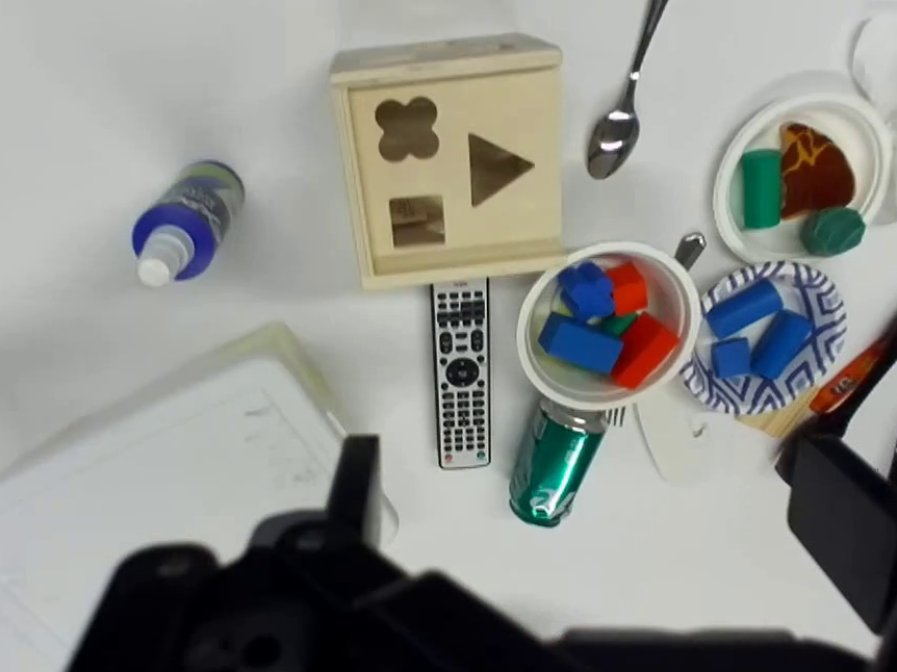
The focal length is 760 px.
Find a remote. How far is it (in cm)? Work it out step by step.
Pixel: (460, 298)
Edges: (435, 374), (488, 373)
Span in the image = sqrt((488 - 435)^2 + (374 - 373)^2) = 53 px
True span: about 4.8 cm
Depth = focal length * true span / span in the image = 760 * 4.8 / 53 = 68.8 cm
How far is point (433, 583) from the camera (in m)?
0.097
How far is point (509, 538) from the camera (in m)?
0.799
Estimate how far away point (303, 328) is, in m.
0.667
